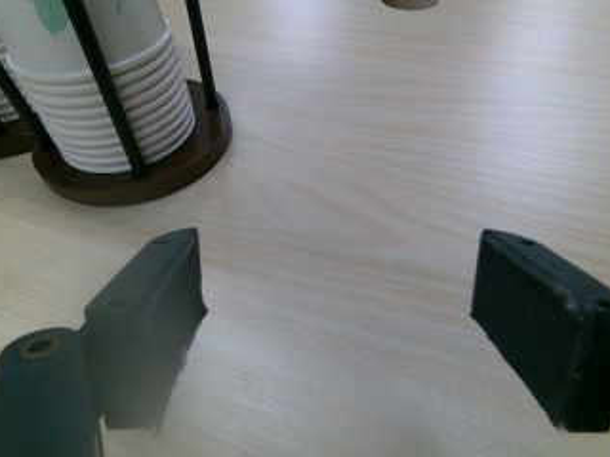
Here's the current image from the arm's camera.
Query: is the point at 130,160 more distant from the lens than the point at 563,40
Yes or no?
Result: no
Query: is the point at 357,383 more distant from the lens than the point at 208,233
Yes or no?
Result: no
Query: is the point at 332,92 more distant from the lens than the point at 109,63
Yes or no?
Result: yes
